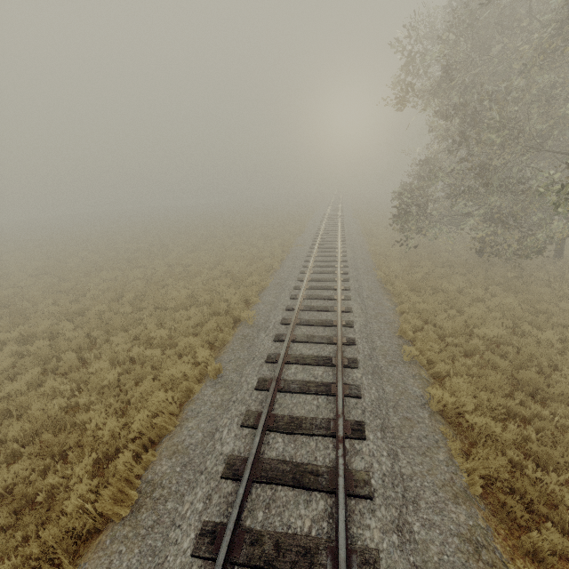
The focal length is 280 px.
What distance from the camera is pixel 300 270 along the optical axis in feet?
50.2

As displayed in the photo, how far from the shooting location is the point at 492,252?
14.2m

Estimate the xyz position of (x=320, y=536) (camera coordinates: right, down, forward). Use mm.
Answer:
(509, 3565, 4023)

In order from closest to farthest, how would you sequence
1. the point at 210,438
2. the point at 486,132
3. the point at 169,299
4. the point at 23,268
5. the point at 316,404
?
the point at 210,438
the point at 316,404
the point at 486,132
the point at 169,299
the point at 23,268

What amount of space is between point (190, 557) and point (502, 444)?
6.08 metres

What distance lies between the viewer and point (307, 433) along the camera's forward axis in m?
5.57

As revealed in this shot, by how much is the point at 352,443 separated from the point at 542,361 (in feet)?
20.7

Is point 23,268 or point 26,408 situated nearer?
point 26,408

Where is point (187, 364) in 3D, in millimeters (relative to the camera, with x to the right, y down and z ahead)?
(-2799, 2313, 8180)

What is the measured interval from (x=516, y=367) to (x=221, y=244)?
20.4 meters

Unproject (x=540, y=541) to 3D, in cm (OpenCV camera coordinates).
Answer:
(372, 375, 414)

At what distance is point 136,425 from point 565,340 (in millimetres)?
12524

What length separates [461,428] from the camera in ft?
20.8

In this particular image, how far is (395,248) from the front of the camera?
18.9 meters

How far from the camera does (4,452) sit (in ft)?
19.9

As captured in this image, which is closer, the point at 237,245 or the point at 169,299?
the point at 169,299

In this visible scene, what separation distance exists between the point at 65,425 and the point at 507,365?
37.6 ft

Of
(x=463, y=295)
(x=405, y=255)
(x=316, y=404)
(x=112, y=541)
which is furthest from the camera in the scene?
(x=405, y=255)

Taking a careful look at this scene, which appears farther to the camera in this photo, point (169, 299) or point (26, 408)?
point (169, 299)

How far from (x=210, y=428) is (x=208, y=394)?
42.4 inches

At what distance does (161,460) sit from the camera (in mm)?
5461

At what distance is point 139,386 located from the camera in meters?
8.24

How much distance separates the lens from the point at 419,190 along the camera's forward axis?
593 inches
